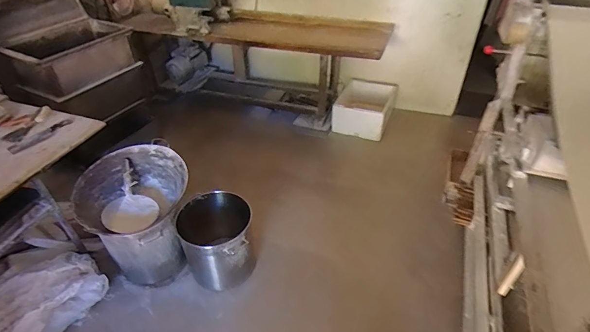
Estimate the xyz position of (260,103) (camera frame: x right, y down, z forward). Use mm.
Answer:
(-267, -477, 2769)

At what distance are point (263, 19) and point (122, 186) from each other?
5.403 ft

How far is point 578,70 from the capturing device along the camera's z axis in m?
1.315

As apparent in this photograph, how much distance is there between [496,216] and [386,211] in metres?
0.651

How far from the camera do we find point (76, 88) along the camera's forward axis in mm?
2107

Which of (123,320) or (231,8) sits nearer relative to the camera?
(123,320)

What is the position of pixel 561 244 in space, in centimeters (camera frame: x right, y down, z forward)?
(73.8, 21.8, 100.7)

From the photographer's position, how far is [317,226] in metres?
2.006

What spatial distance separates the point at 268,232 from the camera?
196.7 cm

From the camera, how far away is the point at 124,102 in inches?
95.28

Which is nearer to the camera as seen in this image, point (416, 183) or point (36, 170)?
point (36, 170)

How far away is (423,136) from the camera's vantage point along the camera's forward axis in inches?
99.59

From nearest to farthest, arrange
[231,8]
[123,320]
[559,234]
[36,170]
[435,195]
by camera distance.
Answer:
[559,234]
[36,170]
[123,320]
[435,195]
[231,8]

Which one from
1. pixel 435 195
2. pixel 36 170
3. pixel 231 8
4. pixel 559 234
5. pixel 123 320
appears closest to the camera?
pixel 559 234

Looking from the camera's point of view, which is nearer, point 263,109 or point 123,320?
point 123,320

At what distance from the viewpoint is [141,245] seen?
1.538 metres

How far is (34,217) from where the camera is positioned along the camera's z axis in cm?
146.7

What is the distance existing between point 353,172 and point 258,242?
0.770 metres

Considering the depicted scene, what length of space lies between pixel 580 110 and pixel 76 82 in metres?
2.378

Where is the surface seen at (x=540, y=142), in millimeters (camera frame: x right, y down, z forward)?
(831, -78, 1231)

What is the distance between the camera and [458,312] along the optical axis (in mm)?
1583

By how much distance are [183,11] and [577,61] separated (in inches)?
82.93

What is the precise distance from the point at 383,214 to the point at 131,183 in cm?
133.4
